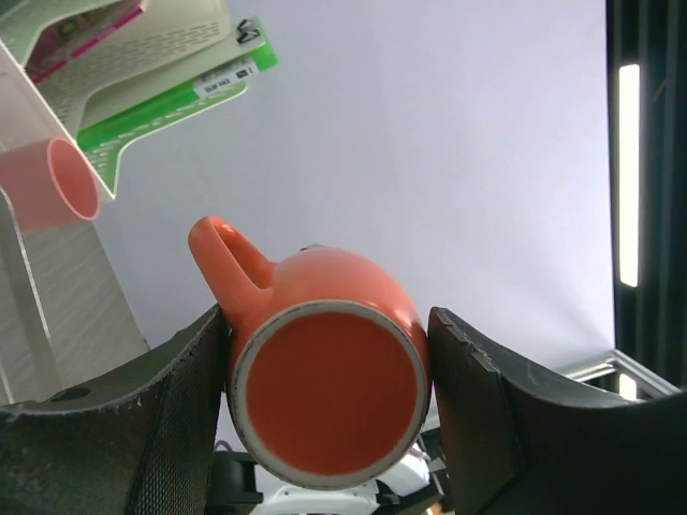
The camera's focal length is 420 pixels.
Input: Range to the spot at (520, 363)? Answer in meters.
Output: 0.091 m
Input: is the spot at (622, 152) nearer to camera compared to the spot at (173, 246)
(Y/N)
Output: N
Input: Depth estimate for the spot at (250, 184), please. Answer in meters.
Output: 0.717 m
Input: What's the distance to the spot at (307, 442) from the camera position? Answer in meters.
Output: 0.118 m
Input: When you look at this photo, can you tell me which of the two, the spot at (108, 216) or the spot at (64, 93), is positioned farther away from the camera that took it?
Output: the spot at (108, 216)
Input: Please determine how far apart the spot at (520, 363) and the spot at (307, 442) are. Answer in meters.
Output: 0.062 m
